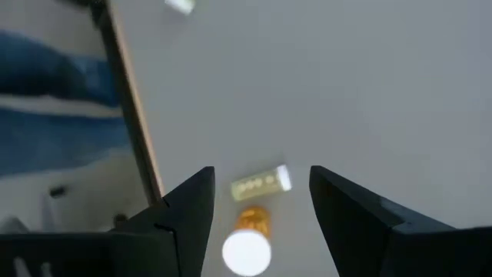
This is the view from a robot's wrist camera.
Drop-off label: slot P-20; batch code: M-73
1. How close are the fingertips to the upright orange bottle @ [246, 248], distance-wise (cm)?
Looks like 14.5 cm.
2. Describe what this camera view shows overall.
A black two-fingered gripper is held over a plain grey surface. Between its fingers are an orange bottle with a white cap and a small pale yellowish item with a white end. Off to the left, past the surface's edge, something blue is blurred in the background, and part of a small whitish object shows at the top.
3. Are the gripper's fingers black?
Yes, they are black.
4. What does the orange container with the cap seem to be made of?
Translucent plastic
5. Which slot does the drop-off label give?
P-20
